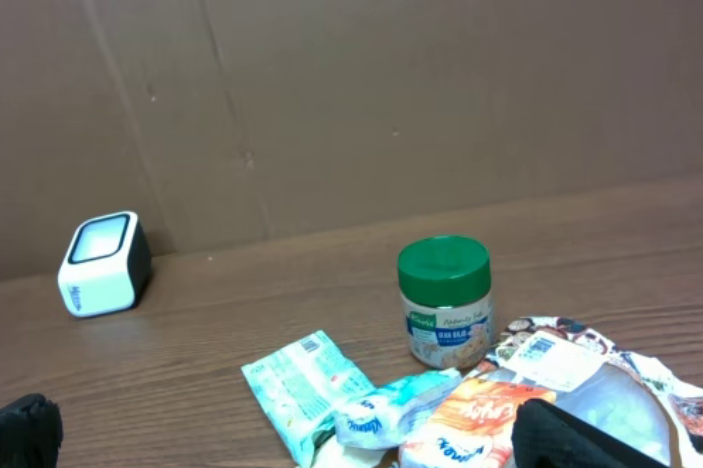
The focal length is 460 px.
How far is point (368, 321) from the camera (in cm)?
42.5
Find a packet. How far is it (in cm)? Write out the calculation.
Position in the image: (304, 379)
Edges: (271, 419), (356, 366)
Span in the image = sqrt((356 - 271)**2 + (419 - 366)**2) = 100 px
True span ~ 7.1 cm
Depth = focal length * true span / span in the image = 460 * 7.1 / 100 = 32.7 cm
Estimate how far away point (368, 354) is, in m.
0.387
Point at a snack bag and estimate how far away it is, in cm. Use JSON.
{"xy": [459, 465], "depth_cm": 20.6}
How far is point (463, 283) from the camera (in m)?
0.311
